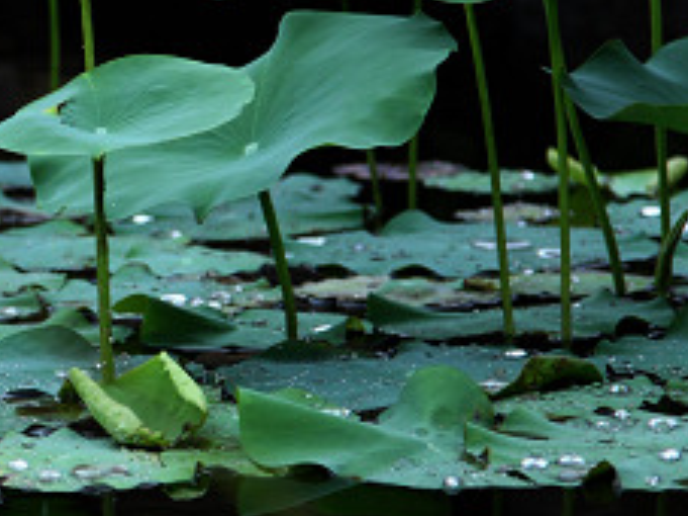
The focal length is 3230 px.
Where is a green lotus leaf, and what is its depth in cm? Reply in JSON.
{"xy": [274, 116], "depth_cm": 292.1}
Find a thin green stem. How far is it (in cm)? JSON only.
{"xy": [474, 47], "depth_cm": 312.4}
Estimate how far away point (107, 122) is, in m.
2.808
